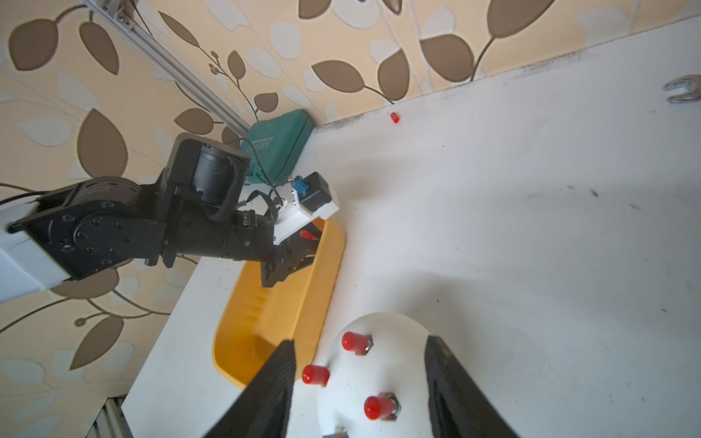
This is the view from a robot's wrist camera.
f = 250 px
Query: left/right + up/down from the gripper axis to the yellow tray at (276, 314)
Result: 0.138 m left and 0.238 m down
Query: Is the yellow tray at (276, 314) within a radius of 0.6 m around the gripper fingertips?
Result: yes
